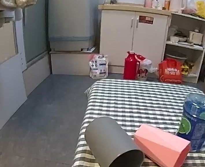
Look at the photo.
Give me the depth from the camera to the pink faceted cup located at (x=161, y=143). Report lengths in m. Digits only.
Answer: 0.275
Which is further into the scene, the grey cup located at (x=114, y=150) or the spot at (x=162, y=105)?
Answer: spot at (x=162, y=105)
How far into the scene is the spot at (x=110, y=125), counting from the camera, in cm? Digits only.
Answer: 30.0
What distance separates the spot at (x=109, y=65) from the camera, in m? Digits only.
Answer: 2.082
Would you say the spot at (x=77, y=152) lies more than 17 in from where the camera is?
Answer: No
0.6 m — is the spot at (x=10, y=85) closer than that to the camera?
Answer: No
